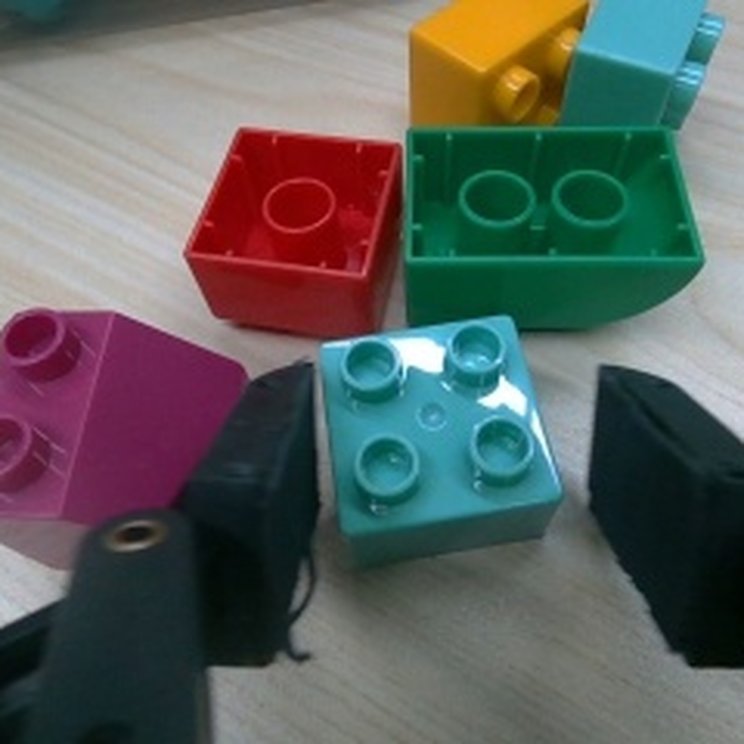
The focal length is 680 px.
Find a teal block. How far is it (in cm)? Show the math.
Location: (441, 463)
Endpoints: (334, 457), (542, 422)
Span in pixels = √((542 - 334)² + (457 - 422)²) = 211 px
Real span ≈ 3.1 cm
Distance from the camera = focal length × real span / span in pixels = 680 × 3.1 / 211 = 10.0 cm
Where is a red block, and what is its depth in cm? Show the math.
Location: (296, 230)
Endpoints: (283, 329), (304, 135)
Span in pixels = √((304 - 283)² + (329 - 135)²) = 195 px
Real span ≈ 3.6 cm
Distance from the camera = focal length × real span / span in pixels = 680 × 3.6 / 195 = 12.6 cm
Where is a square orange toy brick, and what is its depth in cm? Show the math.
Location: (488, 44)
Endpoints: (410, 62), (568, 62)
Span in pixels = 568 - 410 = 158 px
Real span ≈ 3.1 cm
Distance from the camera = focal length × real span / span in pixels = 680 × 3.1 / 158 = 13.3 cm
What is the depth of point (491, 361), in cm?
10.6
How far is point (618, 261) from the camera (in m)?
0.106
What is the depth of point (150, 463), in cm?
9.6
